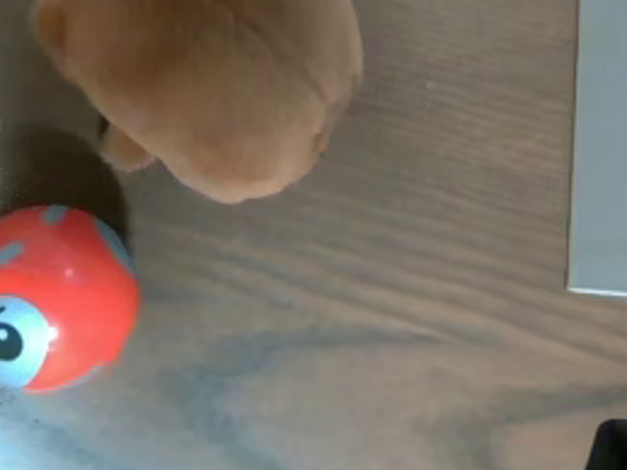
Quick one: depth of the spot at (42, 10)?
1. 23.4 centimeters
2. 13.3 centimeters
1
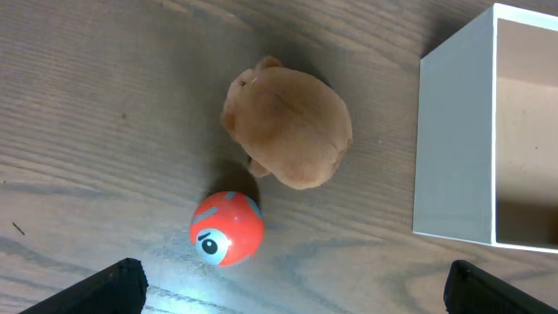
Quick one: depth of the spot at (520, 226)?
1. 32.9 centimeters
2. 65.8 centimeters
1
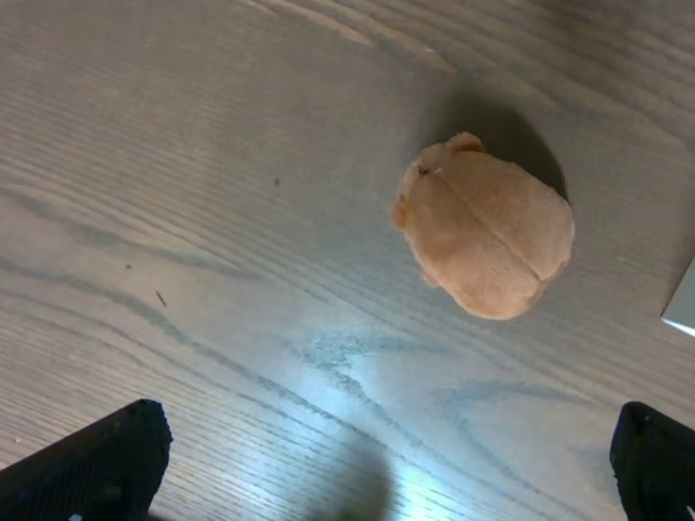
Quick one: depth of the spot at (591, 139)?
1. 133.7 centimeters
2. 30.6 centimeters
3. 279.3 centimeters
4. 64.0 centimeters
2
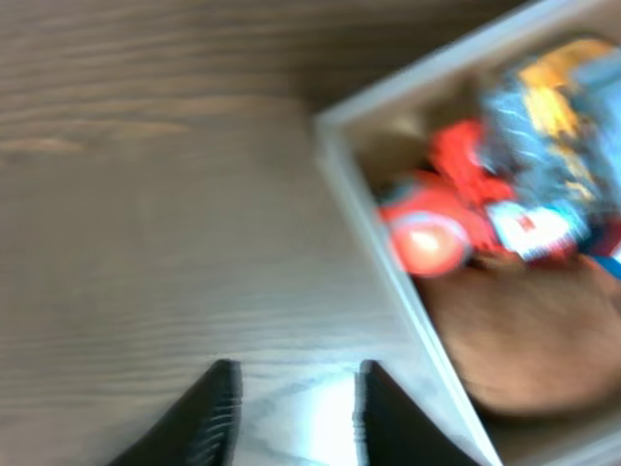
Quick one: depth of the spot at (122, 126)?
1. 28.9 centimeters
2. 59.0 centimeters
1
